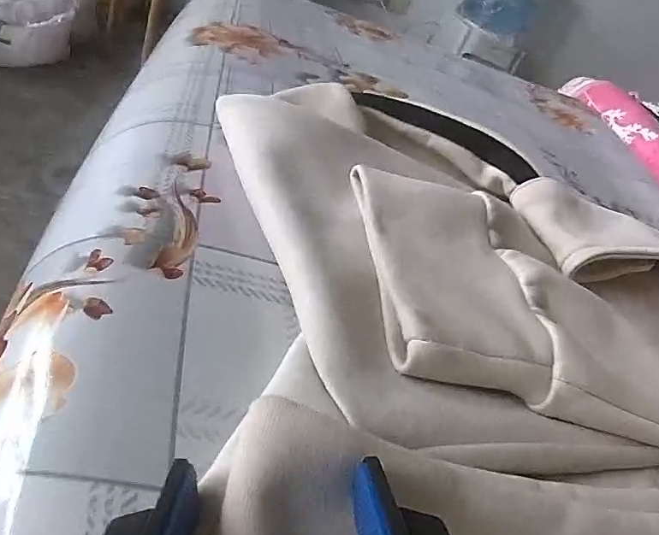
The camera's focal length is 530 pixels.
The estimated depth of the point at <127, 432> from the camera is 13.4 cm.
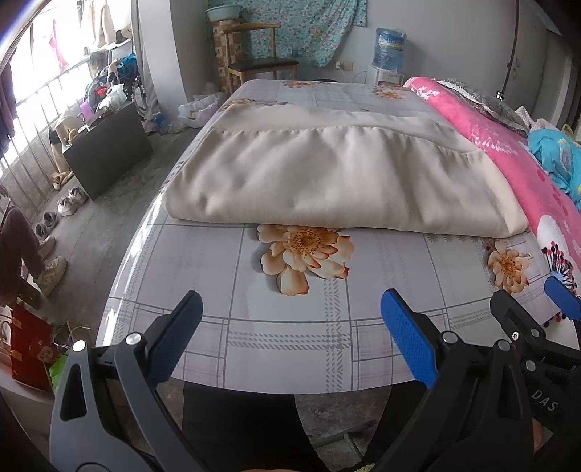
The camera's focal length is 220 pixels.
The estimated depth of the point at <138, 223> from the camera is 90.5 cm.
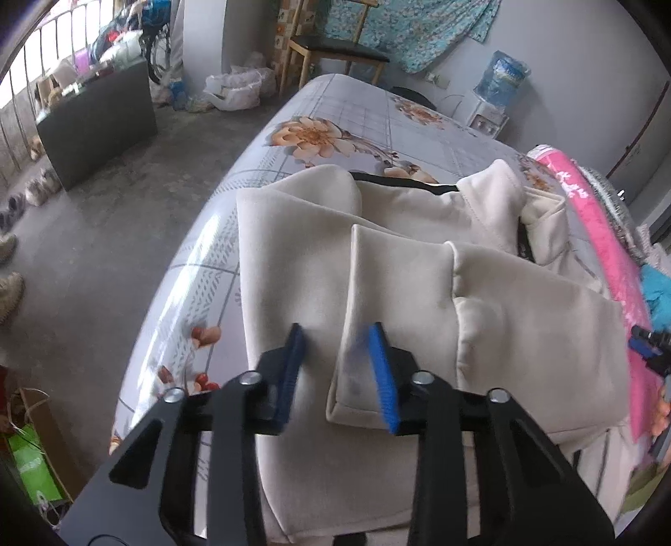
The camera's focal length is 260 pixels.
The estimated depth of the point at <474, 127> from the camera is 138.3 cm.
